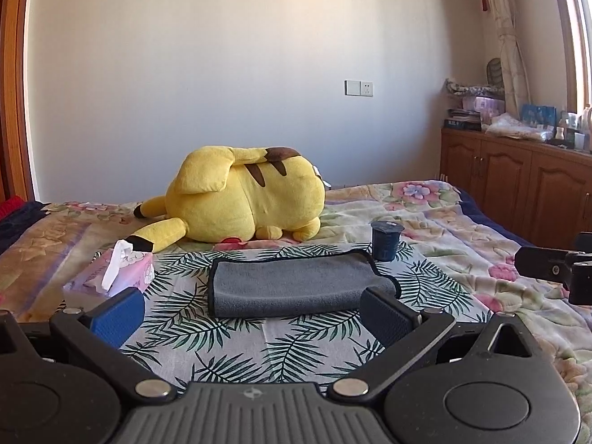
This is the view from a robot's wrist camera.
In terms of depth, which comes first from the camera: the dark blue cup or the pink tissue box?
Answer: pink tissue box
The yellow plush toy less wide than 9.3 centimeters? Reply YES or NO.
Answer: NO.
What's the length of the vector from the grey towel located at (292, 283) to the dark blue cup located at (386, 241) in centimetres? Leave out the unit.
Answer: 21.5
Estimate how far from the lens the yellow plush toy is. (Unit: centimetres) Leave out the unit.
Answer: 77.6
